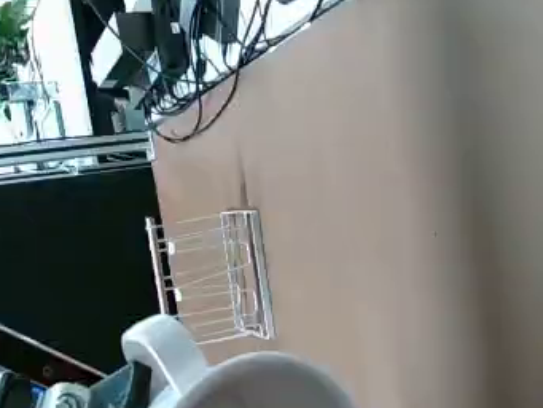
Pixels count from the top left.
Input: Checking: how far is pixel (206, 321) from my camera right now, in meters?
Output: 1.264m
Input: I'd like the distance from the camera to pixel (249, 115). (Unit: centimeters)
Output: 104.9cm
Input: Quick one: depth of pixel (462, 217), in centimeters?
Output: 65.5cm
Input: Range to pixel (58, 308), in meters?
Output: 1.403m
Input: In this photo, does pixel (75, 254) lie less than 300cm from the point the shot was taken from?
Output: Yep
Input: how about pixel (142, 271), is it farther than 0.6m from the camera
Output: Yep
